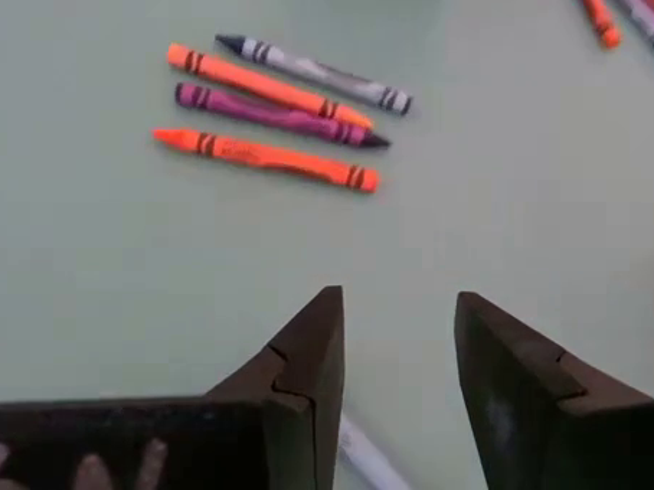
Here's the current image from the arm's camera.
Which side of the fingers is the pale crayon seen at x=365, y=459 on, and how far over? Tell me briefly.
Something like 9 millimetres to the left.

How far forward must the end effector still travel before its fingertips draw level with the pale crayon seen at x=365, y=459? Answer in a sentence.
That'd be 17 millimetres.

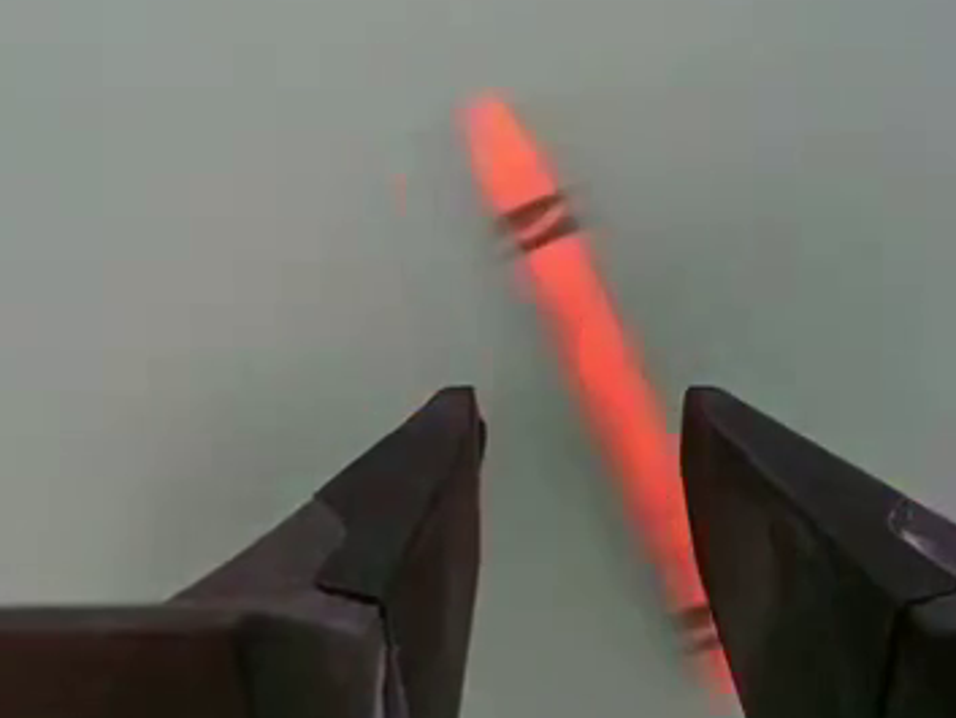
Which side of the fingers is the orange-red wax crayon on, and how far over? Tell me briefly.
Something like 4 millimetres to the right.

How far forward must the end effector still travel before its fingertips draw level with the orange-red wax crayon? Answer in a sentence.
That'd be 36 millimetres.

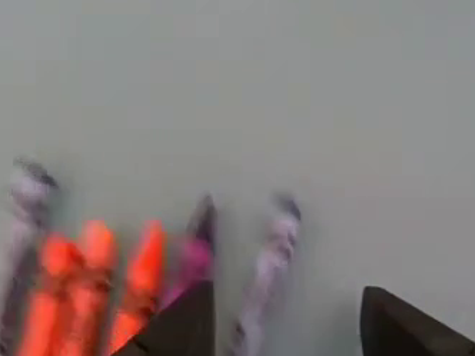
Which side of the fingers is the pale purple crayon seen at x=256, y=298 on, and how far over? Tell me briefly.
Something like 9 millimetres to the left.

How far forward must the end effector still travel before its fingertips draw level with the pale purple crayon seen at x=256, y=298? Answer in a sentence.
That'd be 9 millimetres.

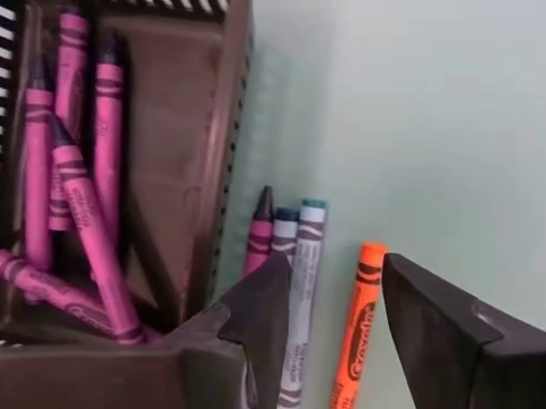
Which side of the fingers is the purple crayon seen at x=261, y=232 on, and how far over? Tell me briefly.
Something like 24 millimetres to the left.

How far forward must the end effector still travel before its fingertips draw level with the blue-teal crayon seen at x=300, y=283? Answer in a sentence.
That'd be 17 millimetres.

